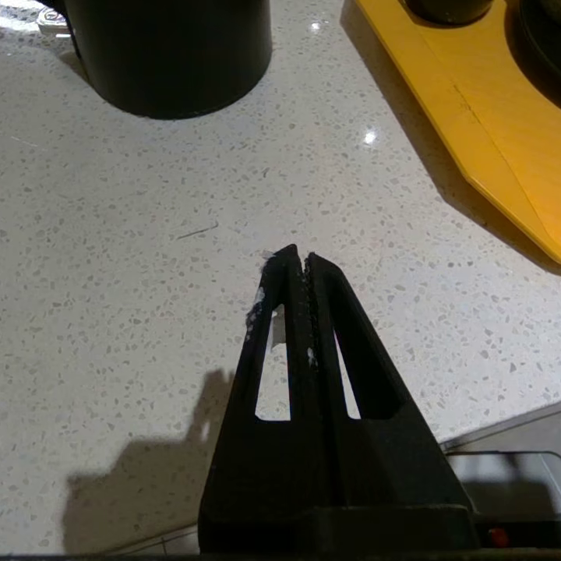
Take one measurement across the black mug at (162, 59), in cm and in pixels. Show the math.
True span ≈ 12.2 cm
Opposite edges: (80, 59), (269, 59)
Span in the image = 269 − 80 = 189 px
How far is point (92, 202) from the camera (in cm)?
31.1
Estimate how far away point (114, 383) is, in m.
0.26
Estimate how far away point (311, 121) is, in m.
0.34
